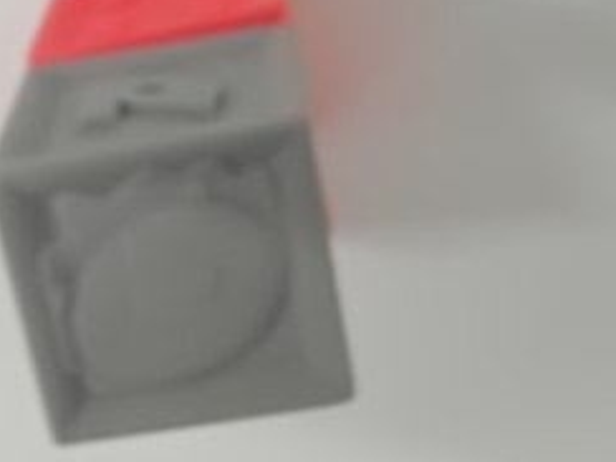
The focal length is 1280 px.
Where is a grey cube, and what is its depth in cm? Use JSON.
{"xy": [157, 193], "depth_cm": 21.1}
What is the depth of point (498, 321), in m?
0.33
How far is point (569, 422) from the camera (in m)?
0.34
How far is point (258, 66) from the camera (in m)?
0.23
